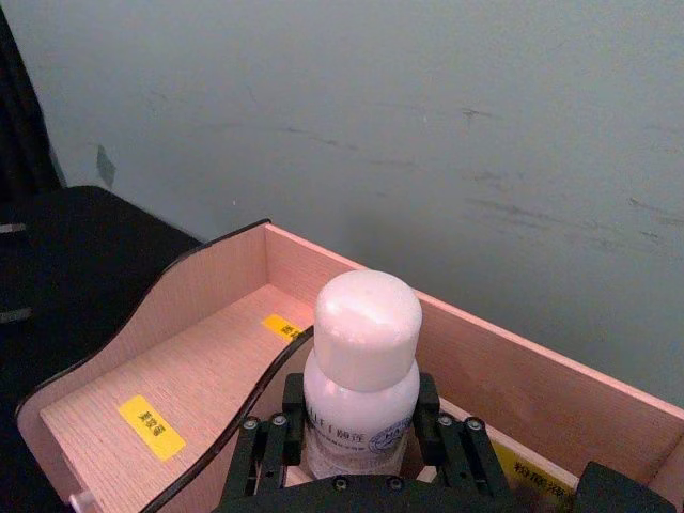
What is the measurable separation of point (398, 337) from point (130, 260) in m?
0.497

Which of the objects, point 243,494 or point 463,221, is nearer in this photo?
point 243,494

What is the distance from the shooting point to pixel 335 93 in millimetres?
342

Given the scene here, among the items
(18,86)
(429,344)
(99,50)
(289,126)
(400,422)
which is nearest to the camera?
(400,422)

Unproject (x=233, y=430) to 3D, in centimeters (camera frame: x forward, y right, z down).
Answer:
(20.0, -5.0, 8.3)

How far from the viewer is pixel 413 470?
0.688ft

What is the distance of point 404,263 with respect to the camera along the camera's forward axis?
36.9 cm

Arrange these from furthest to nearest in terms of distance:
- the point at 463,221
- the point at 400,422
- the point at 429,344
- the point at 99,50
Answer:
1. the point at 99,50
2. the point at 463,221
3. the point at 429,344
4. the point at 400,422

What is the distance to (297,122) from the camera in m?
0.382

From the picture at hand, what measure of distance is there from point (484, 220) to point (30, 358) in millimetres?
412

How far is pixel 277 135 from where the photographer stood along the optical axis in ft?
1.329

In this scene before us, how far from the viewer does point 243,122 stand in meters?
0.430

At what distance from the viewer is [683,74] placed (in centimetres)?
20.5

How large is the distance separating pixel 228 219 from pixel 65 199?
1.164ft

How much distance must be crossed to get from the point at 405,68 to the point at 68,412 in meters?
0.302

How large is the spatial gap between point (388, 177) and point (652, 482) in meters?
0.248

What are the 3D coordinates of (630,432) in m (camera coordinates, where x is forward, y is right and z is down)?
(0.189, 0.132, 0.080)

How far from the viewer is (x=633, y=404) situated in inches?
7.23

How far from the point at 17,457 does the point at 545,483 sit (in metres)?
0.344

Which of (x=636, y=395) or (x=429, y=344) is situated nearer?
(x=636, y=395)

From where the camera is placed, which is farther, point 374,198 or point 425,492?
point 374,198

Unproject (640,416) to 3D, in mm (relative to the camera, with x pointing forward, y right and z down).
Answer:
(183, 133, 70)

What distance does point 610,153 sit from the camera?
0.237 meters
